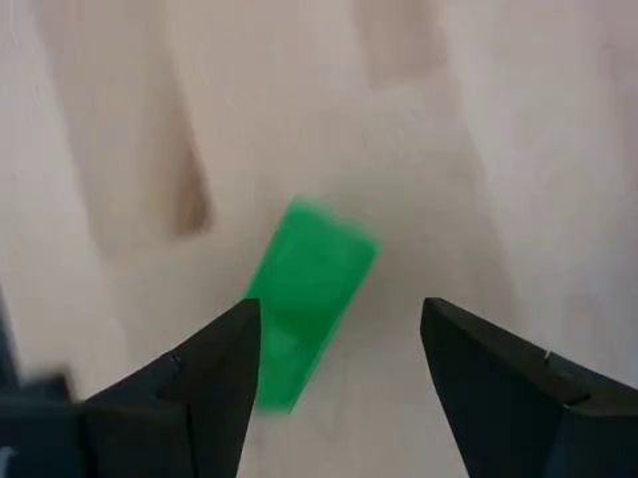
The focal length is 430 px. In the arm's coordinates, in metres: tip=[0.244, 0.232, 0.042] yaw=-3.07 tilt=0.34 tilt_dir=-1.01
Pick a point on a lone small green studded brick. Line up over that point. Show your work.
Lone small green studded brick: at (309, 319)
Where the gripper would land: (345, 298)
Error right in the picture ≈ -0.010 m
Error up in the picture ≈ -0.005 m
Picture right, in the arm's axes = (cos(yaw), sin(yaw)) = (cos(-3.07), sin(-3.07)) = (-0.997, -0.072)
Picture up, in the arm's axes = (-sin(yaw), cos(yaw)) = (0.072, -0.997)
Move = error right × picture right + error up × picture up = -0.010 × (-0.997, -0.072) + (-0.005) × (0.072, -0.997) = (0.010, 0.006) m
Target = tip + move = (0.244, 0.232) + (0.010, 0.006) = (0.254, 0.238) m
Distance to move = √(0.010² + 0.006²) = 0.012 m
Already lined up (within 0.02 m)? 0.012 < 0.02, so yes
